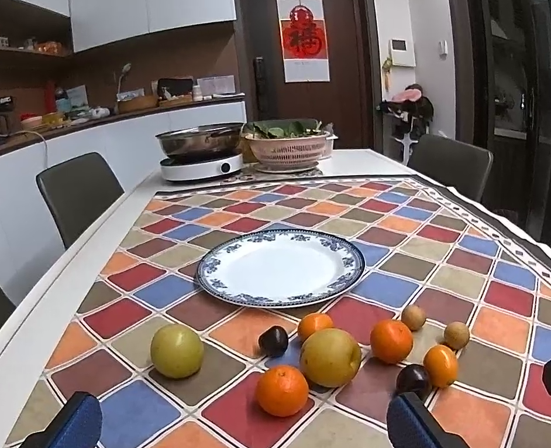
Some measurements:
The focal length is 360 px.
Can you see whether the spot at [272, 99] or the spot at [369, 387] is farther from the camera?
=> spot at [272, 99]
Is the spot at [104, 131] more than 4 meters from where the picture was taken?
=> No
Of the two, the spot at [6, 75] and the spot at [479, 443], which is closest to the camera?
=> spot at [479, 443]
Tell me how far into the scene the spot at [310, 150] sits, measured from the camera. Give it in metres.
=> 1.00
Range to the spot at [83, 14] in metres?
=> 1.75
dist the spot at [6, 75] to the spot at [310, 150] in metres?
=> 1.80
